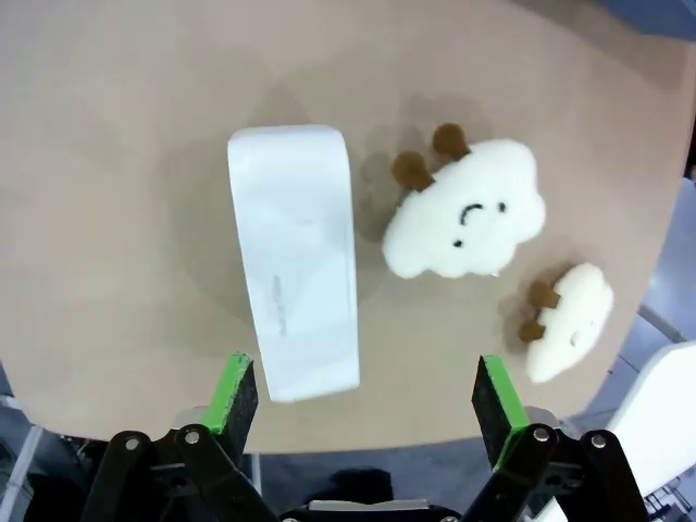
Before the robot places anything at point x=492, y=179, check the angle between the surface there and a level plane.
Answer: 23°
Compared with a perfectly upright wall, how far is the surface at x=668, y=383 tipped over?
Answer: 89°
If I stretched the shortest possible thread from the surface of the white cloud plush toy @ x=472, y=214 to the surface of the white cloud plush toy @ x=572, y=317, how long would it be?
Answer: 6.4 cm
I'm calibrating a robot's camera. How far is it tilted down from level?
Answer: 64°
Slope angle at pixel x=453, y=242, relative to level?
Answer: 15°
